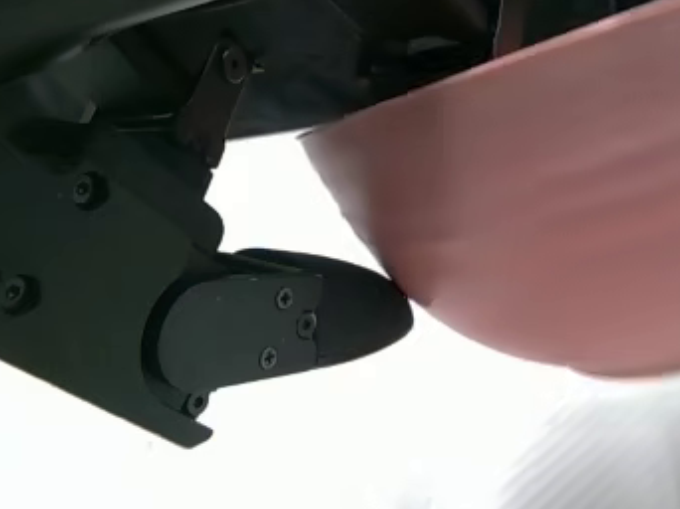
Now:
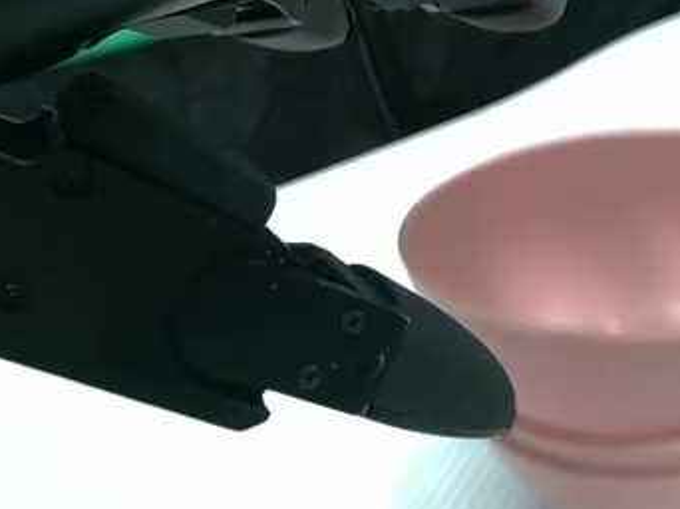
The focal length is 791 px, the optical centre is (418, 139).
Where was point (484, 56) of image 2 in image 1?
out of view
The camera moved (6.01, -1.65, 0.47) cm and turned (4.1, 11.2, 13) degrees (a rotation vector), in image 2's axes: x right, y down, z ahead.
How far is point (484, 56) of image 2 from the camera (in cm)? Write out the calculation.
Match in image 1: out of view, so can't triangulate
Estimated depth ~ 81.7 cm
